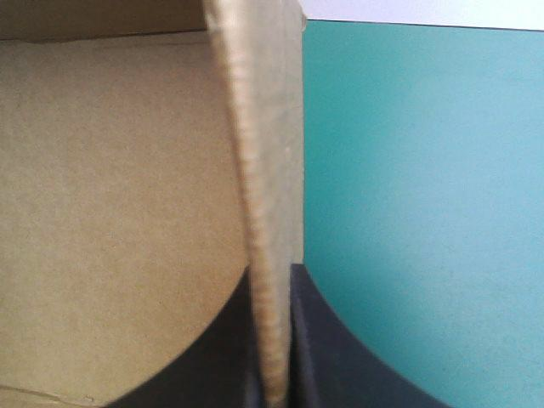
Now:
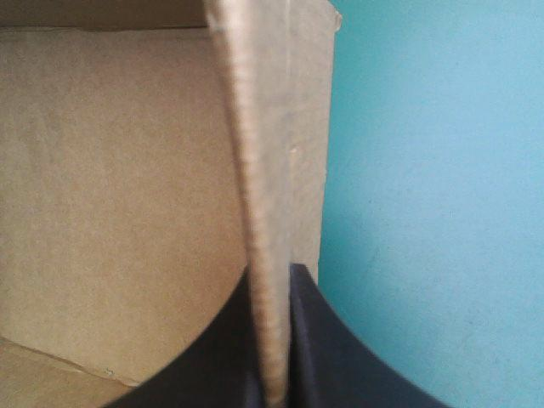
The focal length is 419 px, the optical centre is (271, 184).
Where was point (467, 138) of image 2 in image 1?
[426, 190]
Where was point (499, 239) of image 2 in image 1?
[464, 283]
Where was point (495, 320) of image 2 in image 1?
[467, 364]
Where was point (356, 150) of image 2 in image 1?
[327, 209]
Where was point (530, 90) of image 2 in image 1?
[479, 141]
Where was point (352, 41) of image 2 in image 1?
[317, 111]
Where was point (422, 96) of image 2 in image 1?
[382, 155]
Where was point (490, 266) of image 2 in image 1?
[457, 311]
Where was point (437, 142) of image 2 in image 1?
[399, 195]
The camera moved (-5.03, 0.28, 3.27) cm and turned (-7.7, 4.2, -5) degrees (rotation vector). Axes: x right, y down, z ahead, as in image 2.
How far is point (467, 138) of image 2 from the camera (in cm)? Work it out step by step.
In image 1: (426, 190)
Lens distortion: small
Without the rotation = (426, 190) rotated by (7.7, -4.2, 5) degrees = (394, 146)
Disparity in x = 394 - 467 = -73 px
Pixels from centre = 394 - 271 = 123 px
Depth = (focal length · move right - pixels from centre · move ahead) / disparity = (419 · (-5.03) - 123 · 3.27) / (-73) = (-2107.57 - 402.21) / (-73) = -2509.78 / (-73) = 34.4 cm
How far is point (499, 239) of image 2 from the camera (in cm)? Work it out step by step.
In image 1: (464, 283)
Lens distortion: small
Without the rotation = (464, 283) rotated by (7.7, -4.2, 5) degrees = (417, 237)
Disparity in x = 417 - 499 = -82 px
Pixels from centre = 417 - 271 = 146 px
Depth = (focal length · move right - pixels from centre · move ahead) / disparity = (419 · (-5.03) - 146 · 3.27) / (-82) = (-2107.57 - 477.42) / (-82) = -2584.99 / (-82) = 31.5 cm
